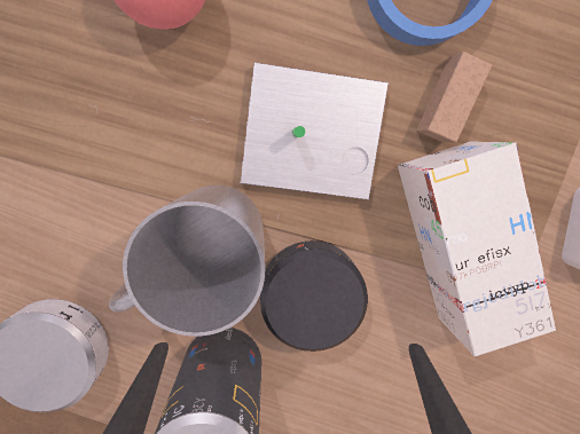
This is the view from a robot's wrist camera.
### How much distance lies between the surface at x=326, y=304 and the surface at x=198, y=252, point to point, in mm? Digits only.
111

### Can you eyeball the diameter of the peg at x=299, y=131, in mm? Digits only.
8

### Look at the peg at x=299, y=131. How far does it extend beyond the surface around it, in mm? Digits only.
31

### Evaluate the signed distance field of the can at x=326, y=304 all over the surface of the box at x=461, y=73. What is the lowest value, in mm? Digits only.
114

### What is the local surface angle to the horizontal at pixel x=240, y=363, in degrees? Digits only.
90

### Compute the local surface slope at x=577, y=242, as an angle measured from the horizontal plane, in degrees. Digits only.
90

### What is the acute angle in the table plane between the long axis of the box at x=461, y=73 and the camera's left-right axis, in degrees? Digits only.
68

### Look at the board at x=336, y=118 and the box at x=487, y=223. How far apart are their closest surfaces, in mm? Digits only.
22

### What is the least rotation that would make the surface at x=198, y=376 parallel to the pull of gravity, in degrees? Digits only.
0

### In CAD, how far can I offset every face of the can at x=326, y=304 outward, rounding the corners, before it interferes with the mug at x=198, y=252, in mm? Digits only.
13

